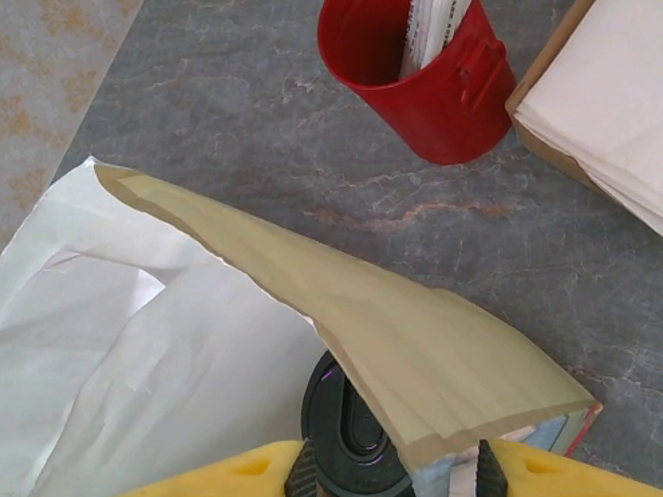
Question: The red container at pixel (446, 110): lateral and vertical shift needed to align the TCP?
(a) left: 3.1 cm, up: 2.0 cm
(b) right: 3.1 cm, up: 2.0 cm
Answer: b

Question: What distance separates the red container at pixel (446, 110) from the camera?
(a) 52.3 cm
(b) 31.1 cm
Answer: b

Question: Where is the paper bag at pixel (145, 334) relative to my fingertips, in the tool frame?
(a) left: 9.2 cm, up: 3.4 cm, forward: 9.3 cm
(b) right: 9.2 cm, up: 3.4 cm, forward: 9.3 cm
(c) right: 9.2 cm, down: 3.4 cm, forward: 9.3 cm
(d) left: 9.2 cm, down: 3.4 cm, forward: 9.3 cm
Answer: d

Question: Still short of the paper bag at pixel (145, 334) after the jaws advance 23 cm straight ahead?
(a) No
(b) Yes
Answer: a

